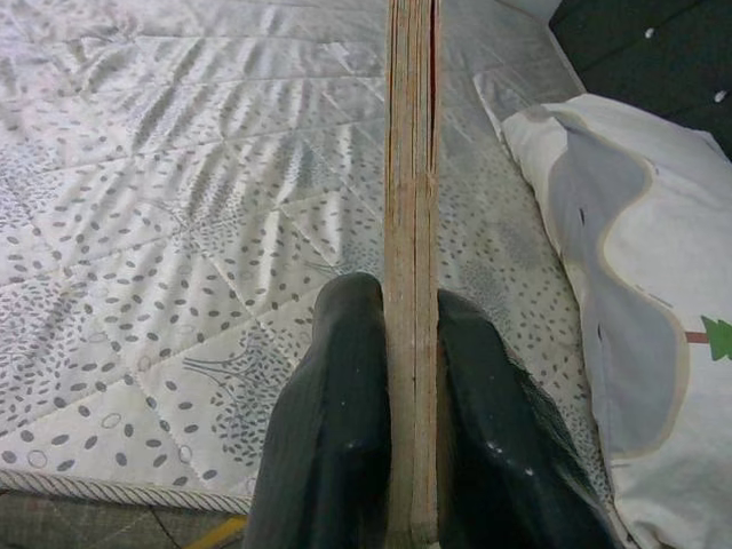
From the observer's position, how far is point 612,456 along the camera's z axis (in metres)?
0.42

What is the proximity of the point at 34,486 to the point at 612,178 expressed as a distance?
608mm

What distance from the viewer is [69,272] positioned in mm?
342

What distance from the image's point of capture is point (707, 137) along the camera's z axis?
736 mm

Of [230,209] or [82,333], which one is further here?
[230,209]

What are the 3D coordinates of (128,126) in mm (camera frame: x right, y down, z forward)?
(-243, -147, 456)

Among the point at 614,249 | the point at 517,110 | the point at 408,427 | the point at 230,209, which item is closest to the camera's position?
the point at 408,427

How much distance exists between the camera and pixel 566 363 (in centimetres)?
51.3

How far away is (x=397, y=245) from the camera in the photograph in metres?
0.08

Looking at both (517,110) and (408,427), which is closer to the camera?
(408,427)

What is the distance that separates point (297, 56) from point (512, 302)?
46.2 cm

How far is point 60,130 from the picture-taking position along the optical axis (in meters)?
0.42

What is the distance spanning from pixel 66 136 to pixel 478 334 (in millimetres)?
476

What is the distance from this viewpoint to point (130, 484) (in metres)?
0.28

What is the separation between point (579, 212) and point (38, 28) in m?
0.64

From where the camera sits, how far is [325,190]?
0.52 meters

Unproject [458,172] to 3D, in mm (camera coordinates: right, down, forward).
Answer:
(120, -145, 660)

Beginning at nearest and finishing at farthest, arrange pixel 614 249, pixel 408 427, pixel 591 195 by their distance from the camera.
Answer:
pixel 408 427 → pixel 614 249 → pixel 591 195

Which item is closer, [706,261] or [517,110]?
[706,261]

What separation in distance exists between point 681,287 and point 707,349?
0.213 feet

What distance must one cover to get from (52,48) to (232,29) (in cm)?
24.1

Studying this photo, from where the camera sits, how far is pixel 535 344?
0.51m

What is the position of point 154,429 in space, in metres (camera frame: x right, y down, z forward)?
(-0.144, 0.102, 0.303)
